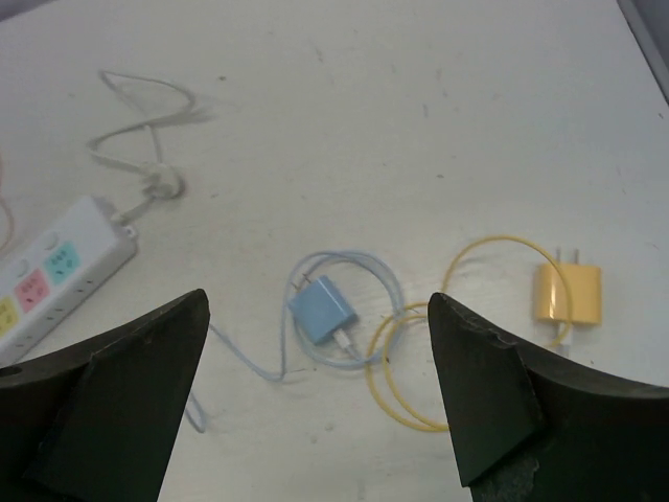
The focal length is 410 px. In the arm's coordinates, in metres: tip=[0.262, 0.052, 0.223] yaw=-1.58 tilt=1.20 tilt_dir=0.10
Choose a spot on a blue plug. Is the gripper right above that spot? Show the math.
Blue plug: pixel (322, 310)
Spot straight below the gripper: (390, 348)
Offset right in the picture ≈ -0.050 m
Offset up in the picture ≈ 0.029 m
Picture right, in the arm's axes = (cos(yaw), sin(yaw)) = (cos(-1.58), sin(-1.58)) = (-0.009, -1.000)
Picture up, in the arm's axes = (-sin(yaw), cos(yaw)) = (1.000, -0.009)
Move = offset right × picture right + offset up × picture up = -0.050 × (-0.009, -1.000) + 0.029 × (1.000, -0.009) = (0.029, 0.050) m
Goal = tip + move = (0.262, 0.052) + (0.029, 0.050) = (0.291, 0.102) m
Length of the move = √(0.029² + 0.050²) = 0.058 m
Lined up (within 0.02 m)? 0.058 ≥ 0.02, so no
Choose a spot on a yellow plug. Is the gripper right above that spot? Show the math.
Yellow plug: pixel (567, 294)
Spot straight below the gripper: (390, 348)
Offset right in the picture ≈ 0.133 m
Offset up in the picture ≈ 0.035 m
Picture right, in the arm's axes = (cos(yaw), sin(yaw)) = (cos(-1.58), sin(-1.58)) = (-0.009, -1.000)
Picture up, in the arm's axes = (-sin(yaw), cos(yaw)) = (1.000, -0.009)
Move = offset right × picture right + offset up × picture up = 0.133 × (-0.009, -1.000) + 0.035 × (1.000, -0.009) = (0.034, -0.133) m
Goal = tip + move = (0.262, 0.052) + (0.034, -0.133) = (0.296, -0.081) m
Length of the move = √(0.034² + (-0.133)²) = 0.137 m
Lined up (within 0.02 m)? 0.137 ≥ 0.02, so no
